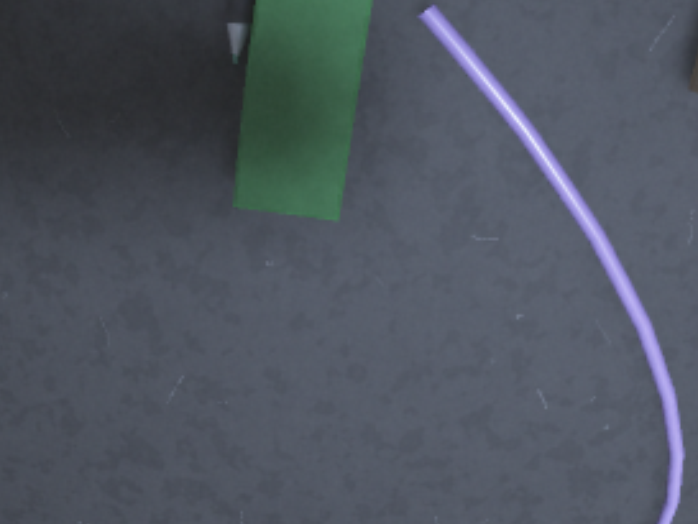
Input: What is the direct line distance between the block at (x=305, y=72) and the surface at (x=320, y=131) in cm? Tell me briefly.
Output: It's about 1.8 cm.
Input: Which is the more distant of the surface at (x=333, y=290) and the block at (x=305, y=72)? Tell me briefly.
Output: Probably the surface at (x=333, y=290).
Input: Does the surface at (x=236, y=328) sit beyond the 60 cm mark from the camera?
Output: Nope.
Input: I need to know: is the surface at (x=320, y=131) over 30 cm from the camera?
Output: Nope.
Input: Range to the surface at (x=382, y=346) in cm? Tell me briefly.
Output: Looks like 26.0 cm.
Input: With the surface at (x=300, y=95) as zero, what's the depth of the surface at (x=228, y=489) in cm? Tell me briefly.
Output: The gap is 8.3 cm.
